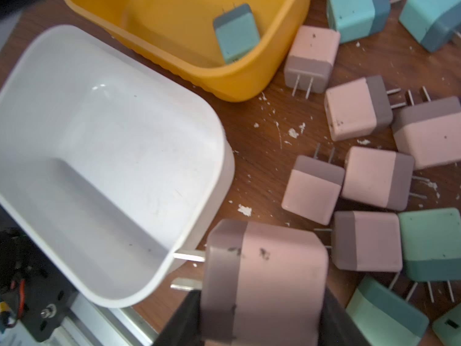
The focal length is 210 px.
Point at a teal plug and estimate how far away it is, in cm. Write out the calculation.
Location: (236, 28)
Edge pixels: (217, 40), (256, 27)
Size in pixels = √((256 − 217)² + (40 − 27)²) = 41 px
Real size ≈ 4.2 cm
Distance from the camera = focal length × real size / size in pixels = 210 × 4.2 / 41 = 21.5 cm
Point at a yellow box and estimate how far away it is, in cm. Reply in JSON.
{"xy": [162, 26], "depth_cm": 27.8}
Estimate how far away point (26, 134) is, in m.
0.227
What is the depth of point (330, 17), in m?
0.213
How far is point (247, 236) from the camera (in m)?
0.074
